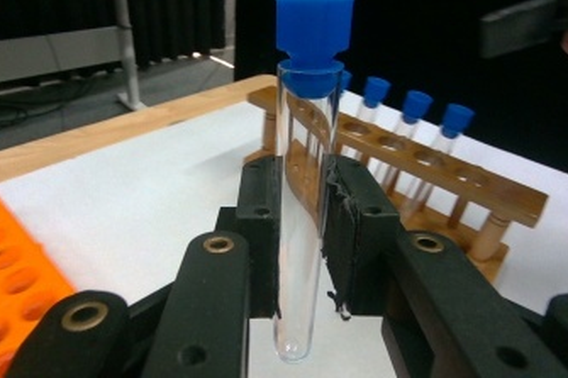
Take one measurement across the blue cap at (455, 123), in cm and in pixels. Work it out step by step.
True size ~ 2.2 cm
Opposite edges: (451, 136), (462, 105)
Size in pixels = sqrt((462 - 451)**2 + (136 - 105)**2) = 33 px
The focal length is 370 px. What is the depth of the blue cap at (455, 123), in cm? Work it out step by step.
Distance from the camera = focal length * true size / size in pixels = 370 * 2.2 / 33 = 24.7 cm
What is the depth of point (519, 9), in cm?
22.1
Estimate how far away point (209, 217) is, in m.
0.323
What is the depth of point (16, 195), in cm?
32.6
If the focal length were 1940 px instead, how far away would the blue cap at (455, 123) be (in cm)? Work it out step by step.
Distance from the camera = focal length * true size / size in pixels = 1940 * 2.2 / 33 = 129.3 cm
